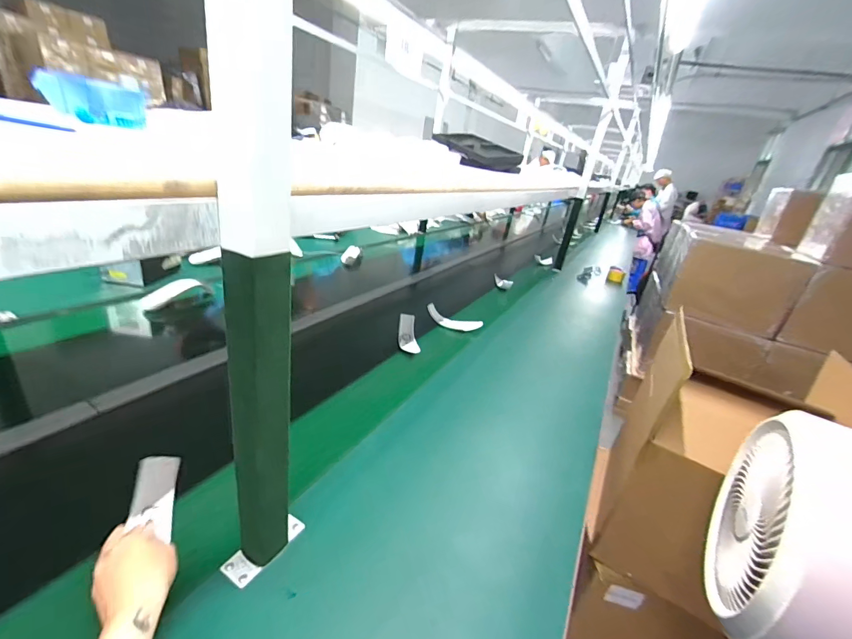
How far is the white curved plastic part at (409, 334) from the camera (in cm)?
109.5
